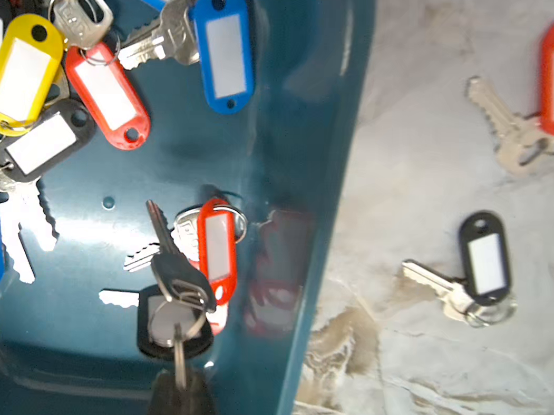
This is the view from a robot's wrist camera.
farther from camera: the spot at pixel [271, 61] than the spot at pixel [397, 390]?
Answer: No
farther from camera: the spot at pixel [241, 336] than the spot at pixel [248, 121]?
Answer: Yes
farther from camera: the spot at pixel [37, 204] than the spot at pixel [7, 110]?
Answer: Yes
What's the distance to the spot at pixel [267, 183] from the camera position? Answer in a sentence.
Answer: From the lens, the spot at pixel [267, 183] is about 6.5in away.
